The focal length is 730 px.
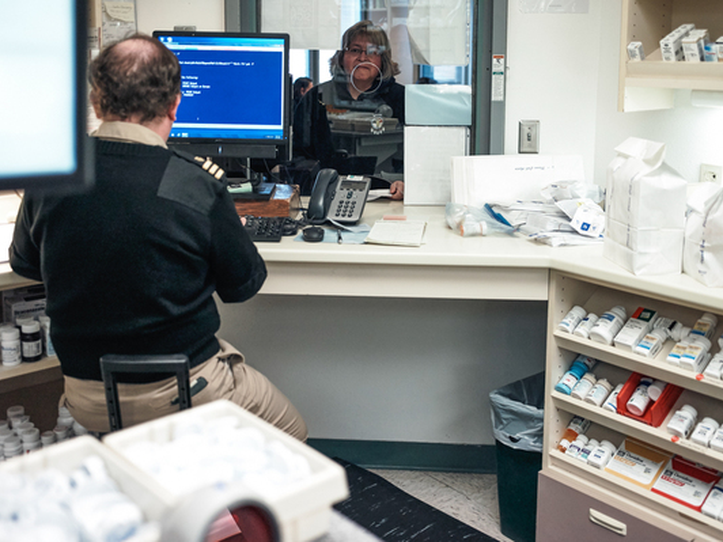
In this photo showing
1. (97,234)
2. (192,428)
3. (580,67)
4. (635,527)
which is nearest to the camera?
(192,428)

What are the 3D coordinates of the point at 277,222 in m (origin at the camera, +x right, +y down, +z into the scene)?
(-0.23, -0.14, 2.05)

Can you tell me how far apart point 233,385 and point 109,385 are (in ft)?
1.54

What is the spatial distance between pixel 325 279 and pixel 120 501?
1.24m

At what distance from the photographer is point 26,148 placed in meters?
0.62

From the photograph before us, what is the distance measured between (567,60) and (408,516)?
1.56 m

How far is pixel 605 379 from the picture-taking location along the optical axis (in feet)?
6.24

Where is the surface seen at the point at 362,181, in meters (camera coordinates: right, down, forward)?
(0.00, -0.28, 2.26)

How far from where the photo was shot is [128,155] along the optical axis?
142 cm

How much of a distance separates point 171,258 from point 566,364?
1091 mm

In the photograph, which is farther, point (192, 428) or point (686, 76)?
point (686, 76)

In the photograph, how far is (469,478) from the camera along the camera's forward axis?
8.44 ft

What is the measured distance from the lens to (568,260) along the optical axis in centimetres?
181

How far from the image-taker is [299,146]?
8.41 ft

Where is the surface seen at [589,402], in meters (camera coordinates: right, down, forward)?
(0.57, 0.33, 1.84)

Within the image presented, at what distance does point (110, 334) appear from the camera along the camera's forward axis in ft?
4.92

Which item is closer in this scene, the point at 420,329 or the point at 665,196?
the point at 665,196

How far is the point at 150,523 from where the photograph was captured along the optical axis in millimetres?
701

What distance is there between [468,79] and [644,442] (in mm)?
1306

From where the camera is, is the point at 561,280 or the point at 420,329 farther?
the point at 420,329

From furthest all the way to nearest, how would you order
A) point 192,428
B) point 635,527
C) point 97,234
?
point 635,527 > point 97,234 > point 192,428

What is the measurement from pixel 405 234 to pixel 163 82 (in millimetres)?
772

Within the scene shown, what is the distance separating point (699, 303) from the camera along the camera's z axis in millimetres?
1548
